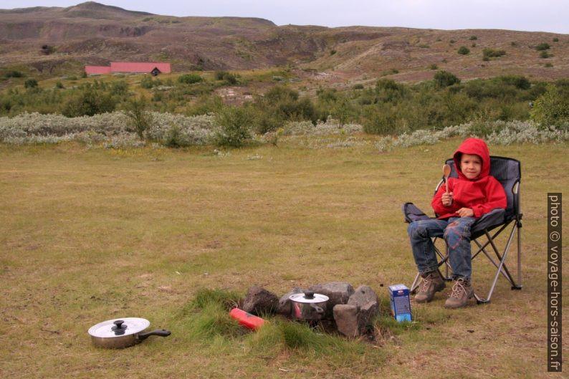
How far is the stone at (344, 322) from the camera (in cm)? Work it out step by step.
Endpoints: (347, 304), (347, 337)
True span ≈ 21.8 cm
Apparent span = 337 - 304 = 33 px
Focal length ≈ 630 px
Depth = focal length * true span / apparent span = 630 * 21.8 / 33 = 416.2 cm
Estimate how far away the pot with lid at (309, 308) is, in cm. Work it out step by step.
Endpoints: (289, 299), (329, 299)
True span ≈ 27.4 cm
Apparent span = 329 - 289 = 40 px
Depth = focal length * true span / apparent span = 630 * 27.4 / 40 = 431.6 cm
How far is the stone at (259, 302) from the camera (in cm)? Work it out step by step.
Endpoints: (245, 294), (276, 310)
True span ≈ 25.1 cm
Apparent span = sqrt((276 - 245)^2 + (310 - 294)^2) = 35 px
Depth = focal length * true span / apparent span = 630 * 25.1 / 35 = 451.8 cm
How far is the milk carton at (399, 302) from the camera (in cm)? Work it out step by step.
Endpoints: (398, 284), (401, 322)
True span ≈ 27.2 cm
Apparent span = sqrt((401 - 398)^2 + (322 - 284)^2) = 38 px
Depth = focal length * true span / apparent span = 630 * 27.2 / 38 = 450.9 cm
